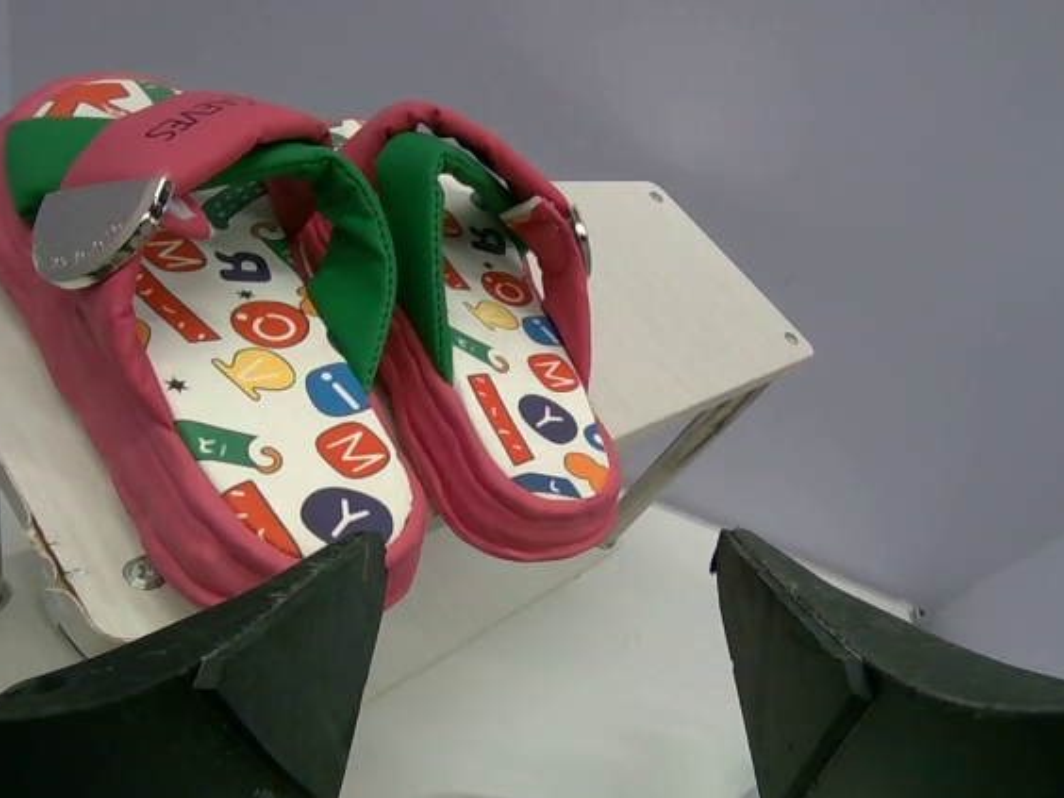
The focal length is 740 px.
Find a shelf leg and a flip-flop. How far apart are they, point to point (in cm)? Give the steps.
Shelf leg: at (672, 466), depth ≈ 63.7 cm
Flip-flop: at (216, 376), depth ≈ 22.3 cm
Difference across the image ≈ 19.3 cm
Depth difference = 63.7 - 22.3 = 41.4 cm
Straight-line distance = sqrt(difference across the image^2 + depth difference^2) = sqrt(19.3^2 + 41.4^2) = 45.7 cm
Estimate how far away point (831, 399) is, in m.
0.777
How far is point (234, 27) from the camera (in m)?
0.543
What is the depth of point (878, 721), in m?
0.073
